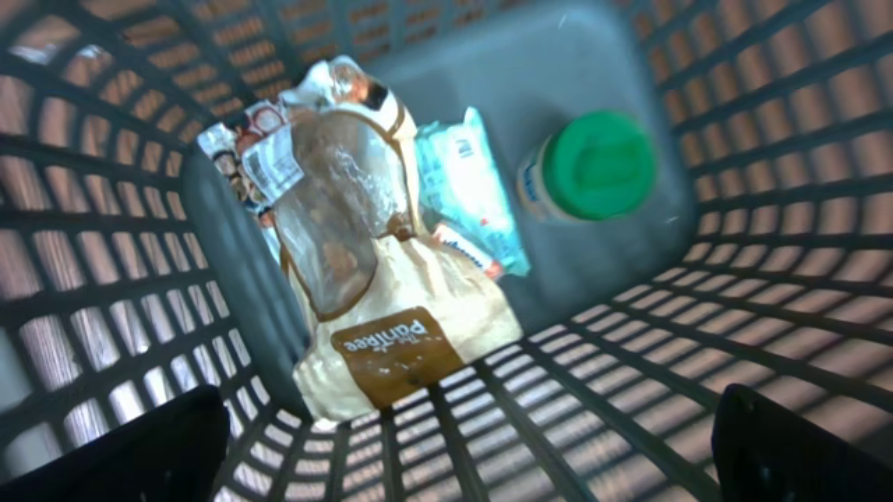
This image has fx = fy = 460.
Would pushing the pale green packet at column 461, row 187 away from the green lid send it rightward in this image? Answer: No.
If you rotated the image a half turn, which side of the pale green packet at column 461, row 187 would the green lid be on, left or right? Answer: Left.
